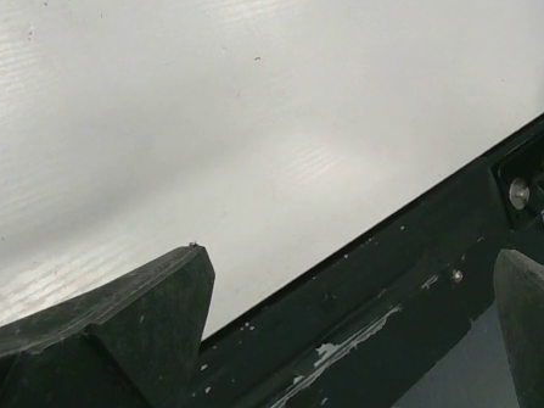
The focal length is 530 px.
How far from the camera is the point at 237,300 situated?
35.1 centimetres

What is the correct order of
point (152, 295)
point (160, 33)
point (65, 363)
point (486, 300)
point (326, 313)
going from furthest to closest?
1. point (486, 300)
2. point (326, 313)
3. point (160, 33)
4. point (152, 295)
5. point (65, 363)

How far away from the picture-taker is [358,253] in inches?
15.50

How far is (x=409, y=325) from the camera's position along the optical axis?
418 millimetres

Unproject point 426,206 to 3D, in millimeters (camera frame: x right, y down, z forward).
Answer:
(128, 2, 423)

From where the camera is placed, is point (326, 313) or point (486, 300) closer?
point (326, 313)

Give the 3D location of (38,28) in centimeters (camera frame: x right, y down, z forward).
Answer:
(-11.7, -9.0, 29.2)

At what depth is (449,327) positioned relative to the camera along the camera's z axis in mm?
440

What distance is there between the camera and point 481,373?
1.525 ft

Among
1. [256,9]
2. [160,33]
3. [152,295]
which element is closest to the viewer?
[152,295]

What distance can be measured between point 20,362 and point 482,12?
469 mm

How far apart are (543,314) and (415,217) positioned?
0.325m

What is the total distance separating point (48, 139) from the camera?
297mm

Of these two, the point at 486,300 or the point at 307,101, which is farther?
the point at 486,300

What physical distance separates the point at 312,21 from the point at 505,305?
284 millimetres

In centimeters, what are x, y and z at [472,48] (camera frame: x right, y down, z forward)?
(17.6, -13.7, 44.0)

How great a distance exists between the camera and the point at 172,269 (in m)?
0.129

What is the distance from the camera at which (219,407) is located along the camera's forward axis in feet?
1.144

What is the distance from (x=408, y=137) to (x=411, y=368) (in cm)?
18.9

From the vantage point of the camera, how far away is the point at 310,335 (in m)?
0.378

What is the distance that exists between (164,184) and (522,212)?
33.8 cm

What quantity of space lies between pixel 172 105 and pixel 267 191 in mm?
81

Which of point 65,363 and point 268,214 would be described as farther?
point 268,214
